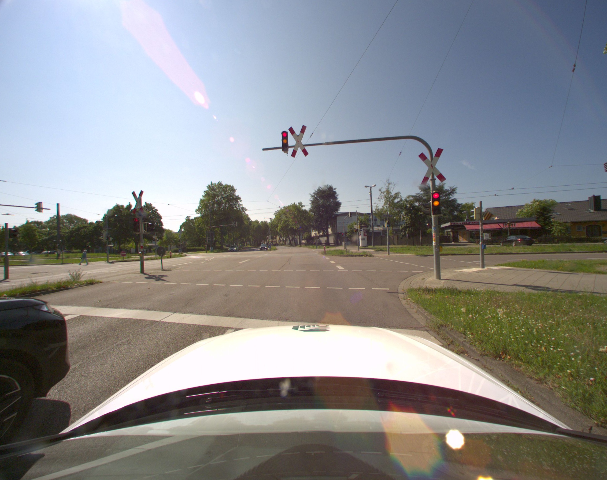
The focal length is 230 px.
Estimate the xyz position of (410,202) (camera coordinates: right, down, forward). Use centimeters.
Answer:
(1921, -671, 4264)

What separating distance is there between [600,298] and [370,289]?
459 cm

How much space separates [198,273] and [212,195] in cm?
5109

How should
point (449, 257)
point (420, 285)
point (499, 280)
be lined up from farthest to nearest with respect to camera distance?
point (449, 257) → point (499, 280) → point (420, 285)

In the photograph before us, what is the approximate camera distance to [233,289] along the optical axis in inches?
290

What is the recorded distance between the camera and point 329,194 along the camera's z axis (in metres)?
66.9

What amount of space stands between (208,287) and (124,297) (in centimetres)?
221

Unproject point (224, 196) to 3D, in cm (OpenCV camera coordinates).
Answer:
(-2184, -1082, 5978)

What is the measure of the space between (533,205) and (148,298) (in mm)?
53426

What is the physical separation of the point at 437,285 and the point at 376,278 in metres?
2.17

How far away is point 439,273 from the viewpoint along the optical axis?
9.59 meters

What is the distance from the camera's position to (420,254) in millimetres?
18255

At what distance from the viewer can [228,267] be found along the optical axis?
14532 millimetres

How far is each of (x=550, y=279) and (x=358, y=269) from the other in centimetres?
687

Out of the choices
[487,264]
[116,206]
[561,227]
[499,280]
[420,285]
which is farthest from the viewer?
[116,206]

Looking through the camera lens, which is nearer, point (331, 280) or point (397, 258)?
point (331, 280)

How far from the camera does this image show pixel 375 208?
46850 mm

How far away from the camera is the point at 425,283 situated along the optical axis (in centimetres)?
759

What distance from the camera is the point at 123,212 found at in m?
51.3

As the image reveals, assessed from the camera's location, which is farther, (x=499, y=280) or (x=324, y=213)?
(x=324, y=213)

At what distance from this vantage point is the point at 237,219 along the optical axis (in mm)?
62155

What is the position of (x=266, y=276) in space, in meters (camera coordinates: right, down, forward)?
(-1.79, 1.62, 9.86)

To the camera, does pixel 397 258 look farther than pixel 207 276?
Yes
